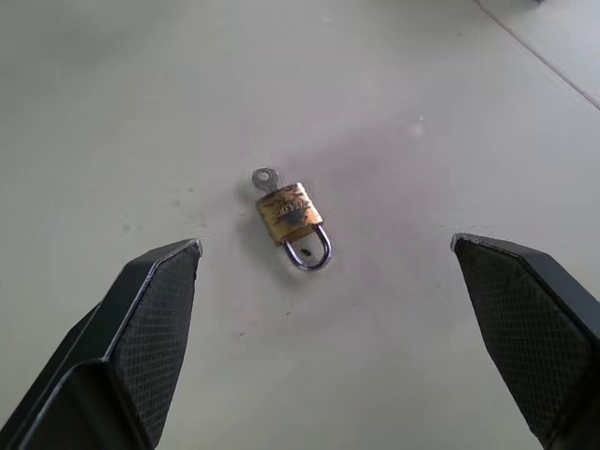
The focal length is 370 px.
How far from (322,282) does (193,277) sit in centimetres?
8.2

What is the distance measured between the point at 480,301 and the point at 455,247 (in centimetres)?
1.8

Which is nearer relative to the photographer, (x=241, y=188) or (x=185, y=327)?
(x=185, y=327)

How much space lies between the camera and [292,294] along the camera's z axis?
0.165 metres

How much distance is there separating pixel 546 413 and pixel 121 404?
0.074 metres

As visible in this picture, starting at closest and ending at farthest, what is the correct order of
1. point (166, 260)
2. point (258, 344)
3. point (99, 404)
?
point (99, 404) → point (166, 260) → point (258, 344)

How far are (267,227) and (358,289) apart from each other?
51mm

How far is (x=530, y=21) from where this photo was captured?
240 millimetres

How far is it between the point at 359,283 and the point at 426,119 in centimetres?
10.6

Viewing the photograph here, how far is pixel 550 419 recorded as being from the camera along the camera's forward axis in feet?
0.213

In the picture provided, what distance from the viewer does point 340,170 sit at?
19.3cm

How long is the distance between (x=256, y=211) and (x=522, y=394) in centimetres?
13.5

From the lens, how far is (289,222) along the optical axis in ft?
0.571

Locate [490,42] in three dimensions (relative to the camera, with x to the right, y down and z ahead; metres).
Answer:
(0.125, -0.116, 0.233)

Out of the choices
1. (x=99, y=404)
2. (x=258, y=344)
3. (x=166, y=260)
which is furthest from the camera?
(x=258, y=344)

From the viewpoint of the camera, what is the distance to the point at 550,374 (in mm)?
65

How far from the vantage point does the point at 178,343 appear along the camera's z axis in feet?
0.268

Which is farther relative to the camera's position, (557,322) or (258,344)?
(258,344)

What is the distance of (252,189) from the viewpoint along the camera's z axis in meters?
0.189

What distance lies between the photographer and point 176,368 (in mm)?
79

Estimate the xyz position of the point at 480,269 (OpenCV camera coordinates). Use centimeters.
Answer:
(4.4, 1.1, 8.8)

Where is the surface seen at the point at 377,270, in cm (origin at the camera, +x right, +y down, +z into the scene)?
(3.7, 2.1, 16.7)

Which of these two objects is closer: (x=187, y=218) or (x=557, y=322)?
(x=557, y=322)
